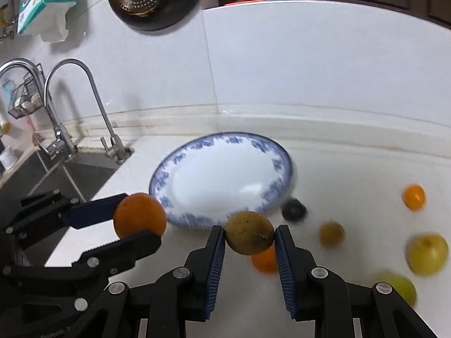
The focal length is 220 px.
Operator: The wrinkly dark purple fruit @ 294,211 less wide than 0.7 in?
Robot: No.
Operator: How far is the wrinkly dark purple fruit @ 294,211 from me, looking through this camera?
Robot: About 24.8 cm.
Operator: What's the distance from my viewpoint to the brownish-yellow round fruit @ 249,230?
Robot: About 11.7 cm.
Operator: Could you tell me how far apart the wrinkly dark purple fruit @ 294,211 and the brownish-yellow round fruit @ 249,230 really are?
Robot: About 14.2 cm.
